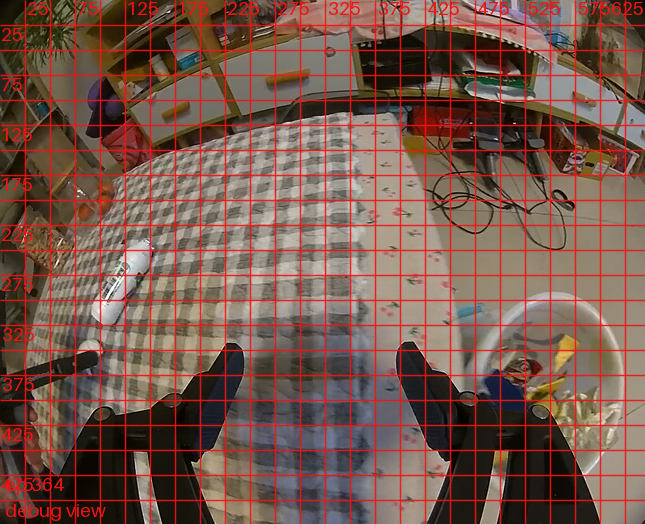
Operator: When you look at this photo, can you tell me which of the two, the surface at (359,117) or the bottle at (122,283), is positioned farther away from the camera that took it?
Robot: the surface at (359,117)
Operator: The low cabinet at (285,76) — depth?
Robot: about 59.1 cm
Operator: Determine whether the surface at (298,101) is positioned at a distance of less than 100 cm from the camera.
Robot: yes
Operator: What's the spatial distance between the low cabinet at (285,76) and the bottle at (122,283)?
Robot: about 64.2 cm
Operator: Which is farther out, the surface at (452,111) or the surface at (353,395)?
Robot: the surface at (452,111)
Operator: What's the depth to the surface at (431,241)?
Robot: about 22.5 cm
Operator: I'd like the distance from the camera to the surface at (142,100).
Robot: about 62.3 cm
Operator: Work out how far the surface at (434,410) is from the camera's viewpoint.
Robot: about 6.8 cm
